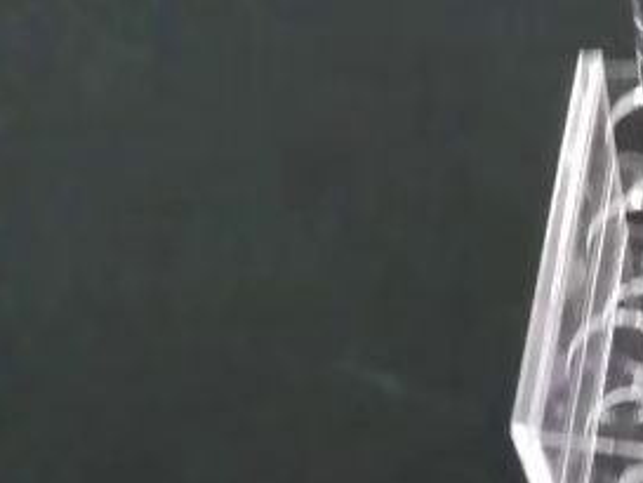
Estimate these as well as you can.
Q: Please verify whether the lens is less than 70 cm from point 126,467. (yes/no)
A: Yes
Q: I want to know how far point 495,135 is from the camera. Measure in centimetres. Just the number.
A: 37
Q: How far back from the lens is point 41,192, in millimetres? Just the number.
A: 393
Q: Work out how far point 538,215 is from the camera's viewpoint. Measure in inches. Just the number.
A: 14
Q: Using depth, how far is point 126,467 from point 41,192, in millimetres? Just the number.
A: 84
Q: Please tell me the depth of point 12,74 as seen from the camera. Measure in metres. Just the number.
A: 0.41
